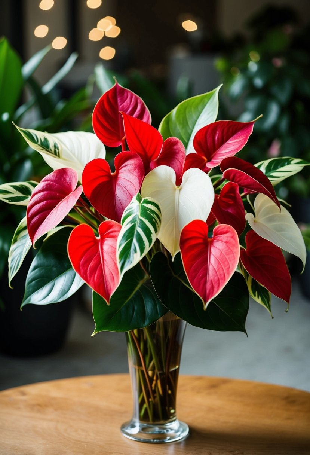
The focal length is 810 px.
[request] How far is it from the red anthurium at (208, 257) over to point (90, 149)?
[reply] They're about 0.33 meters apart.
[request] How far away from the viewer does the glass vase sit?
[reply] It's roughly 1.55 meters from the lens.
[request] i need the depth for point (90, 149)
[reply] Close to 1.52 meters.
[request] What's the length of the vector from the dark green leaf at (193, 305) to the white anthurium at (178, 201)?
[reply] 0.19 meters or so.
[request] Camera distance of the red anthurium at (208, 257)?
[reply] Around 1.35 meters.
[request] What's the distance to the dark green leaf at (193, 305) from the camera position?
[reply] The depth is 1.42 meters.
[request] What's the distance to point (188, 202) from the camera position?
[reply] 1.36 meters or so.
